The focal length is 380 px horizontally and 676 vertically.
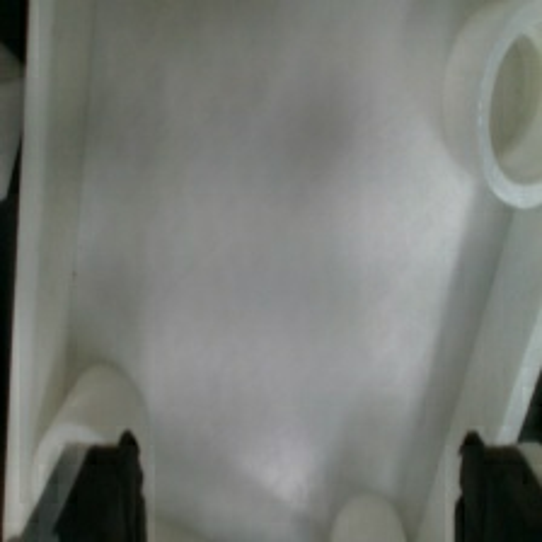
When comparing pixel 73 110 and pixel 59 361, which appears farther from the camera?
pixel 59 361

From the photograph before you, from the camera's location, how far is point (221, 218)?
14.4 centimetres

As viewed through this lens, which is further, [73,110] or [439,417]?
[439,417]

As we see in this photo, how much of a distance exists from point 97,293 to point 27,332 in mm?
26

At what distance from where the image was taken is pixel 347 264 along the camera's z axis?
0.147 metres

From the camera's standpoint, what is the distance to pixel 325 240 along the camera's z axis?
0.477 feet

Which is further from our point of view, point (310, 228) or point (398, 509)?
point (398, 509)

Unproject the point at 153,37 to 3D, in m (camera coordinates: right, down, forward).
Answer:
(-0.042, -0.045, 0.133)

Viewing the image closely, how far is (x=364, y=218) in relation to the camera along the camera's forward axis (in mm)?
144

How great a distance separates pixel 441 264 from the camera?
14.7cm

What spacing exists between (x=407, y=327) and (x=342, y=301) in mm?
27

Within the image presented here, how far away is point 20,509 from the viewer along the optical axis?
0.143m

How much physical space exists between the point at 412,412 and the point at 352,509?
34mm

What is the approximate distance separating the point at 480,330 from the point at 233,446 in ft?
0.337

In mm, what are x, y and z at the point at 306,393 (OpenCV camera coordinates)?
(13, 29, 157)

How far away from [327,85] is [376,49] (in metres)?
0.018

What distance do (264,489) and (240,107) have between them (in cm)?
9.2

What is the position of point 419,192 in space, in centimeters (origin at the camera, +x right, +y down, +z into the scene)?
(5.4, -1.5, 14.2)

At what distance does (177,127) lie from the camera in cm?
13.8

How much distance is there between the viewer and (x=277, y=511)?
0.550 feet

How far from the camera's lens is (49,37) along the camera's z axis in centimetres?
11.1
